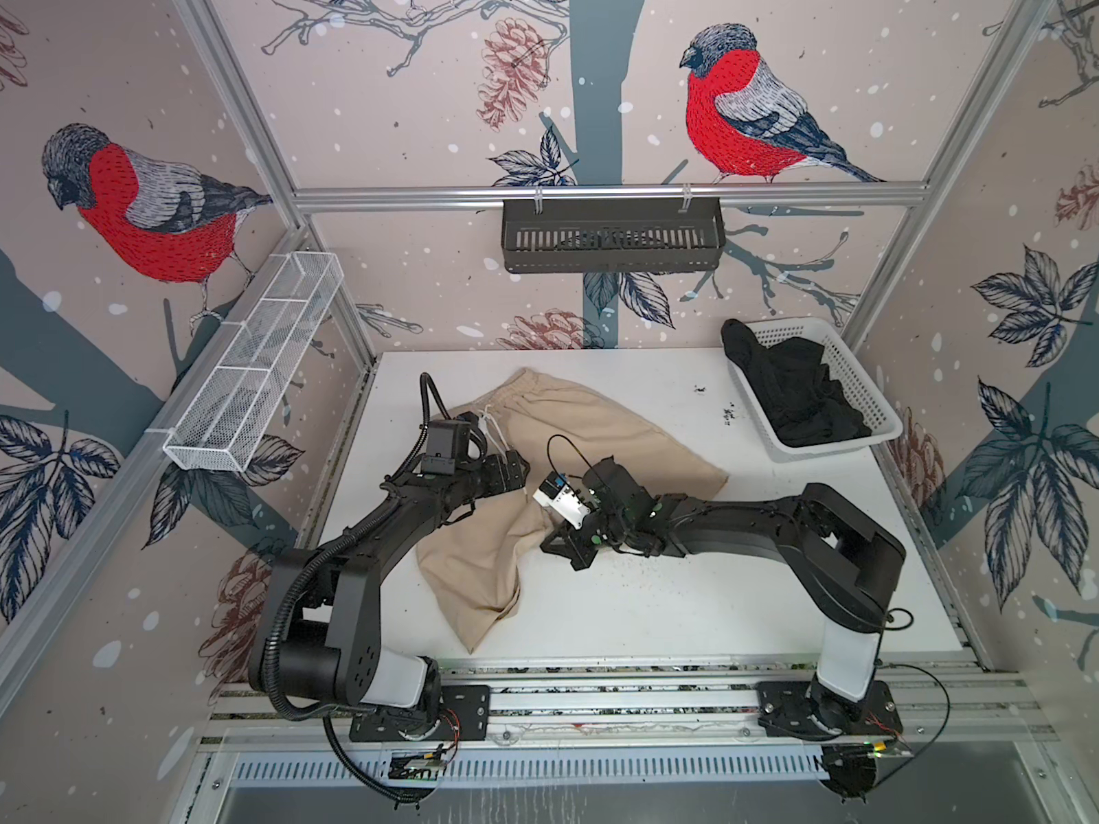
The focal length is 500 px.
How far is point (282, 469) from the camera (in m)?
0.941
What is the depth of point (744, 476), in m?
1.006
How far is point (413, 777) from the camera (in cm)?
72.2
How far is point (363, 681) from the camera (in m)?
0.449
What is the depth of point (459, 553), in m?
0.885
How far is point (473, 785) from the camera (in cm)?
69.4
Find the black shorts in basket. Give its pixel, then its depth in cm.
(791, 379), 110.0 cm
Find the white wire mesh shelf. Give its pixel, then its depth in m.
(263, 335), 0.827 m
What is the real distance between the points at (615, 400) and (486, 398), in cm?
29.3
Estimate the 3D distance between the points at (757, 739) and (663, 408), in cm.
61.8
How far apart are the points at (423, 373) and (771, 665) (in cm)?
72.4
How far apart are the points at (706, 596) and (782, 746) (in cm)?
22.6
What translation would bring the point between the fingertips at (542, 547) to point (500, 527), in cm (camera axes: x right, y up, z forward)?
-8.3, 1.6, 7.2
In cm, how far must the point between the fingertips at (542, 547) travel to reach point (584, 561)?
11.2
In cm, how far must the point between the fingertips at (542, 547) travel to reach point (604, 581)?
13.0
